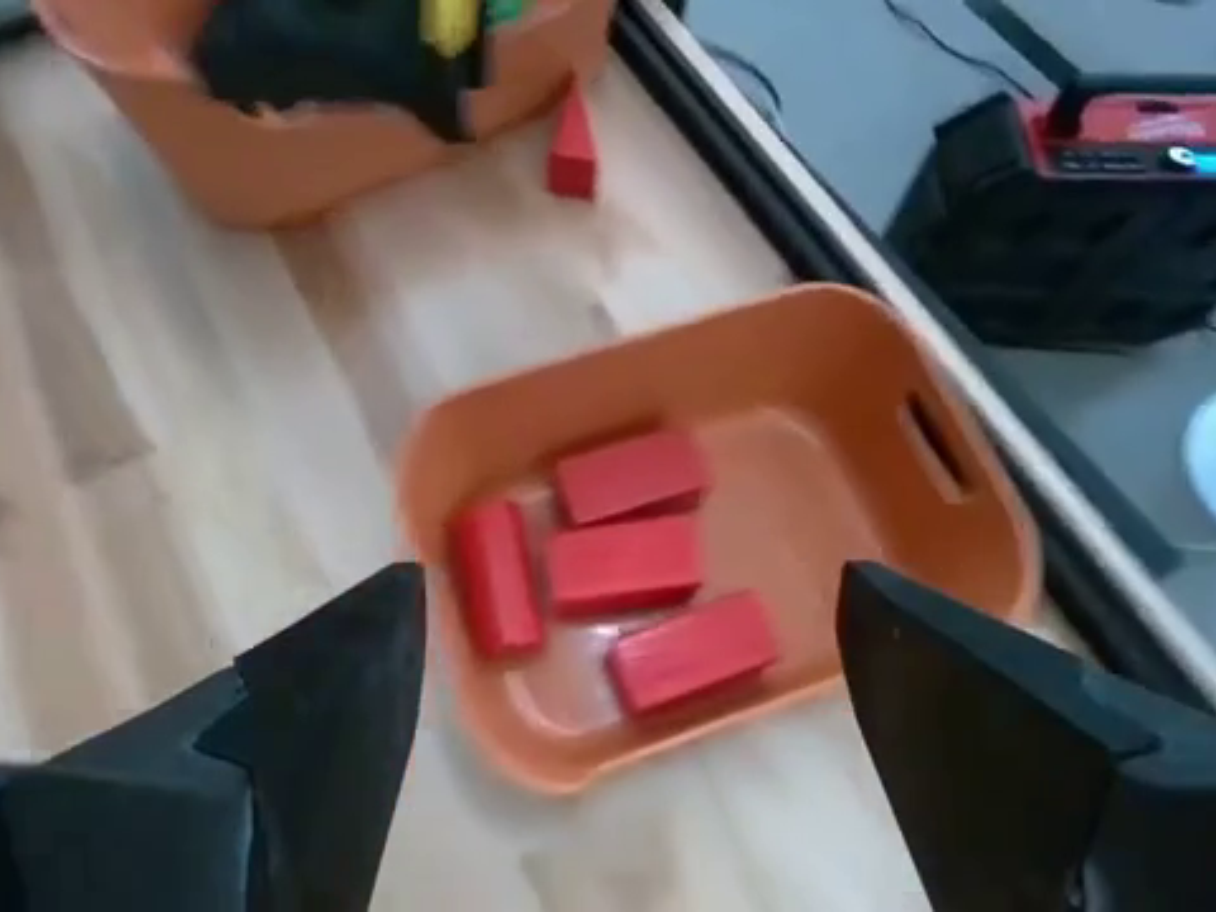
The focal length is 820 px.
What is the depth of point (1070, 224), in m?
1.097
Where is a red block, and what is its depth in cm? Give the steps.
Pixel: (703, 649)
Edges: (610, 680), (769, 627)
Size in the image = sqrt((769 - 610)^2 + (680 - 627)^2) = 168 px
True size ≈ 6.5 cm
Distance = focal length * true size / size in the image = 820 * 6.5 / 168 = 31.7 cm
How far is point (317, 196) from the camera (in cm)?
41.2
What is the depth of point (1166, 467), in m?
1.291
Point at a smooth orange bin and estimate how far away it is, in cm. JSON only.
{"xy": [849, 454], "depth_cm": 36.4}
